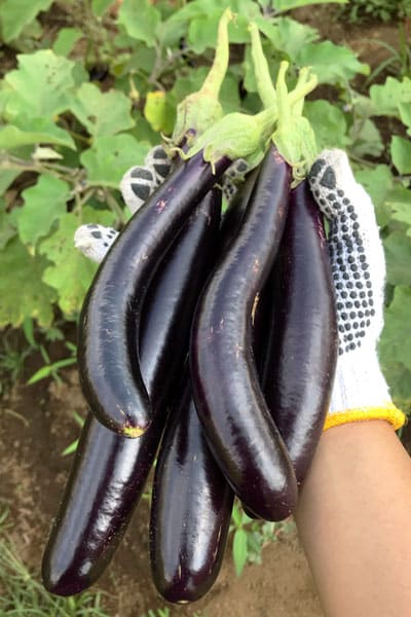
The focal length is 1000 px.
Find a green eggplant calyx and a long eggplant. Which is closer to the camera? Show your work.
Green eggplant calyx: at (207, 95), depth ≈ 68.0 cm
Long eggplant: at (190, 484), depth ≈ 56.7 cm
Comparison: 56.7 < 68.0
Closer to the camera: long eggplant
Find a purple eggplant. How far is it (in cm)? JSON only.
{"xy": [119, 455], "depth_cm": 58.4}
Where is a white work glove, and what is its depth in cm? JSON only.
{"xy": [355, 292], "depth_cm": 70.5}
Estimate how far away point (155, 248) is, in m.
0.608
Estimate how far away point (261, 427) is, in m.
0.543
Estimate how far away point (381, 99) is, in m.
0.903
